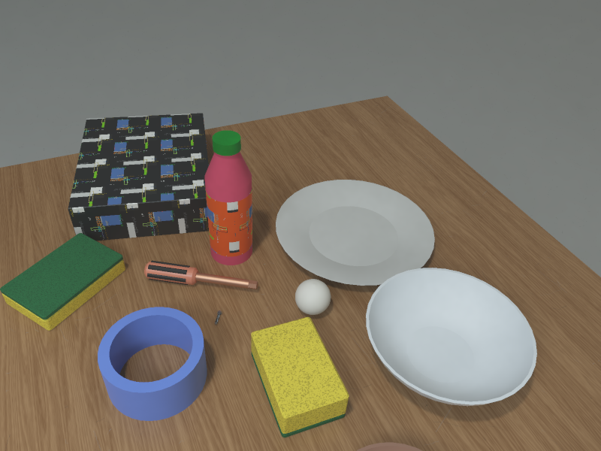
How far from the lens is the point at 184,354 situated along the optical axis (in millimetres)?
552

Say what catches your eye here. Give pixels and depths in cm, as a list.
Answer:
- plate [354,231]: 70.4 cm
- bowl [451,337]: 58.2 cm

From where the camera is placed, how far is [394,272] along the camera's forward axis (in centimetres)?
63.8

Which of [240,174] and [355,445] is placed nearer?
[355,445]

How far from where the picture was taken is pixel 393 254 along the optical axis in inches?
26.57

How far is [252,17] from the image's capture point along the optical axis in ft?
12.042

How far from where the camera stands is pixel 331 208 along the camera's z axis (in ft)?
2.423

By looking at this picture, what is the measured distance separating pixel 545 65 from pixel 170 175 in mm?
3269

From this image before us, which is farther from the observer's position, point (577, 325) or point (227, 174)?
point (577, 325)

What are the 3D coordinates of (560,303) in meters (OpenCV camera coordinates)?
(0.309, 0.092, 0.633)

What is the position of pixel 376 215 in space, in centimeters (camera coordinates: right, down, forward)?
(10.5, -1.4, 73.2)

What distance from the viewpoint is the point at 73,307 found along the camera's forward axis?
581mm

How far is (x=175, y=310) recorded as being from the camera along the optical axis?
21.01 inches

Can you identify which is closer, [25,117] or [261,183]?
[261,183]

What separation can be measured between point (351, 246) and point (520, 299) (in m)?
0.213

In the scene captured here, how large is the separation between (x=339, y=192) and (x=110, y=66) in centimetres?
264.9

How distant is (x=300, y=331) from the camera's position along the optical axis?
535 mm

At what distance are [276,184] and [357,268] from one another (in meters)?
0.203
